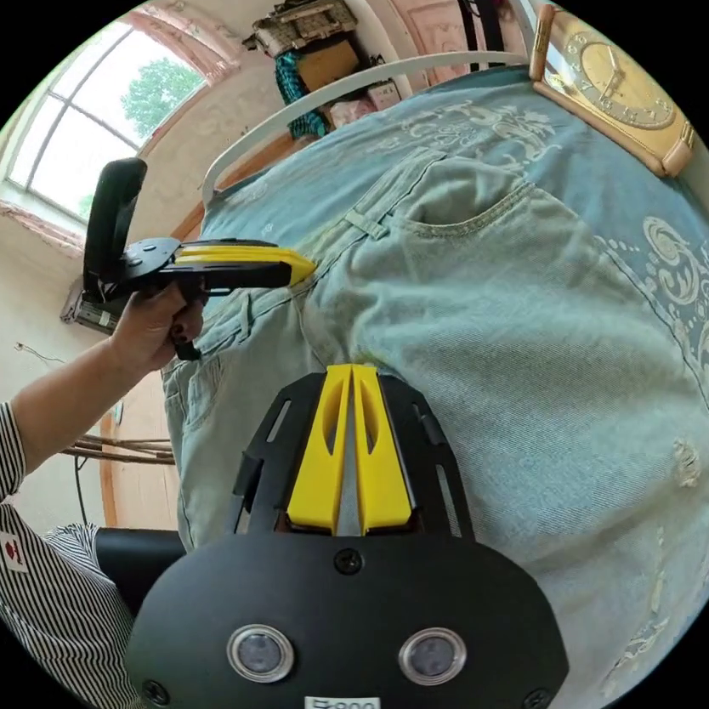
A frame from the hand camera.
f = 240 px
- distant one of the surface at (554, 471), the surface at (501, 289): surface at (501, 289)
- measured depth of the surface at (181, 320) (metres): 0.180
- farthest of the surface at (399, 487) and the surface at (227, 275): surface at (227, 275)
